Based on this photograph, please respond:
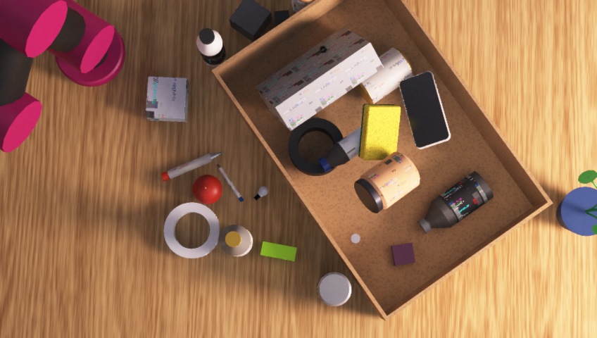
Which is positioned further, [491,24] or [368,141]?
[491,24]

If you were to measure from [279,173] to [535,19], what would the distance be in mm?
638

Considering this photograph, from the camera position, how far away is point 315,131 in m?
1.921

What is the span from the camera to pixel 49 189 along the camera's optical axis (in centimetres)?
191.2

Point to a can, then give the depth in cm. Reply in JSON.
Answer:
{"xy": [334, 289], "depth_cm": 176.6}

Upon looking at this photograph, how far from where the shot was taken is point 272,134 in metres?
1.921

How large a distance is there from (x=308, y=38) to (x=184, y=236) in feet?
1.620

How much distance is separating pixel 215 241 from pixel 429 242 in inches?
17.42

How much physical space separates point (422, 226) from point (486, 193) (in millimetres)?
144

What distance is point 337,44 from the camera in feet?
6.084

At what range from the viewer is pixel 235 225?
179.0cm

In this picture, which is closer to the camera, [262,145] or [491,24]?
[262,145]

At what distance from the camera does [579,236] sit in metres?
1.897

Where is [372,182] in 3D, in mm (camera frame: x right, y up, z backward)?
(142, -25, -1742)

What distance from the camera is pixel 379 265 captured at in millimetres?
1889

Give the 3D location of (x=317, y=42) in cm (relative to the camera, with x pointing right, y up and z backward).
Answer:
(4.1, 26.9, -194.3)

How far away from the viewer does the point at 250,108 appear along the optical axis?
192.8 centimetres
